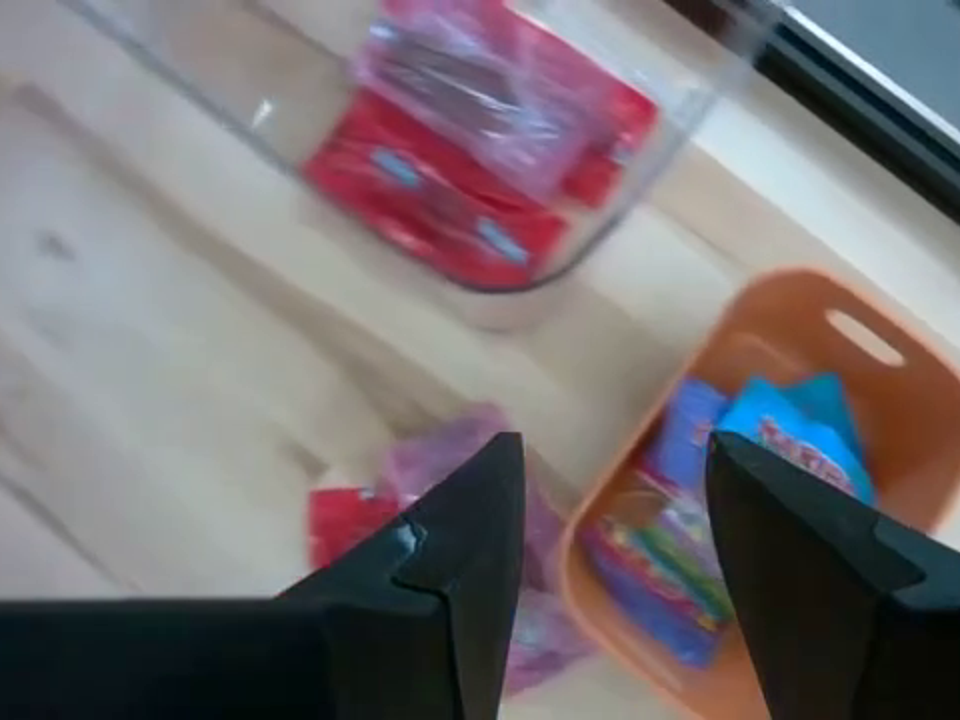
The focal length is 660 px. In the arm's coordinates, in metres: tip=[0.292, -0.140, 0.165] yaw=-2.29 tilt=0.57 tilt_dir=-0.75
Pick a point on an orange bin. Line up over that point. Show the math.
Orange bin: pixel (799, 329)
Spot straight below the gripper: (592, 483)
Gap right in the picture: about 0.086 m
Gap up in the picture: about 0.062 m
Picture right, in the arm's axes = (cos(yaw), sin(yaw)) = (cos(-2.29), sin(-2.29)) = (-0.659, -0.752)
Picture up, in the arm's axes = (-sin(yaw), cos(yaw)) = (0.752, -0.659)
Move = gap right * picture right + gap up * picture up = 0.086 * (-0.659, -0.752) + 0.062 * (0.752, -0.659) = (-0.010, -0.106) m
Target = tip + move = (0.292, -0.140) + (-0.010, -0.106) = (0.282, -0.246) m
Length of the move = sqrt((-0.010)^2 + (-0.106)^2) = 0.106 m
Lined up before moving (within 0.02 m)? 0.106 >= 0.02, so no
